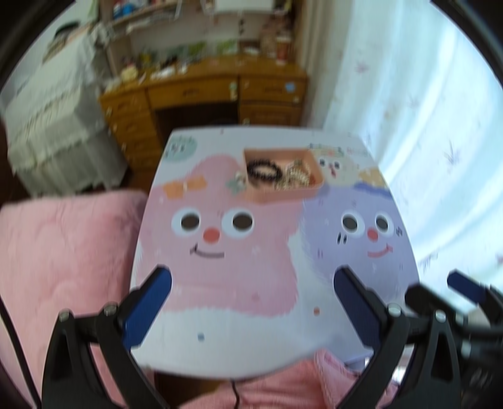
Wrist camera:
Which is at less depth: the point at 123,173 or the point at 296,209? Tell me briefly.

The nearer one is the point at 296,209.

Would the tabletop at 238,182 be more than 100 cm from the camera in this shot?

No.

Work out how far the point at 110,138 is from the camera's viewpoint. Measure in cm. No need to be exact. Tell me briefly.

Roughly 102 cm.

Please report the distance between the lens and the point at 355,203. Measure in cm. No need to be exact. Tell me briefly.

Roughly 44 cm.

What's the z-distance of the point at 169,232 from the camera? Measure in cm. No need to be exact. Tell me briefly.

The point at 169,232 sits about 39 cm away.

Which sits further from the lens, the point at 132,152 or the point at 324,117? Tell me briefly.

I'd go with the point at 132,152.

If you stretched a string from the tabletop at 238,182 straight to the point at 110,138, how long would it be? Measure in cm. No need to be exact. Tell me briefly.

The distance is about 118 cm.

